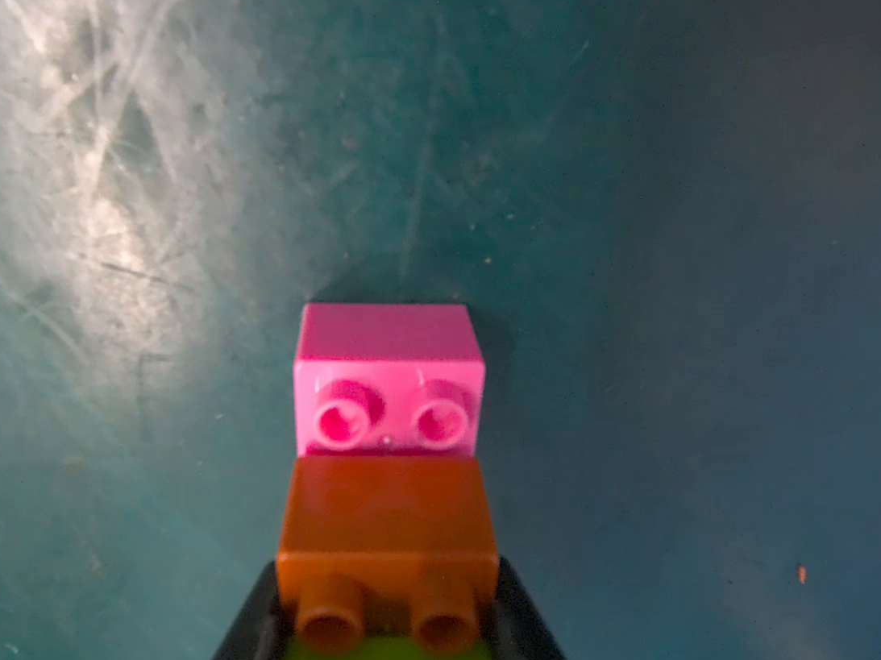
Ignore everything else; how wide is the orange brick at x=388, y=551 (cm)? A rough figure will do.
=> 3 centimeters
Does the width of the pink brick at x=388, y=363 exceed 7 centimeters? Return a boolean.
=> false
What depth would a depth sensor at the camera report for the orange brick at x=388, y=551 (cm)? A rough figure will do.
=> 8 centimeters
What's the range from the camera to the pink brick at x=388, y=363 (cm)? A rough figure will do.
=> 9 centimeters
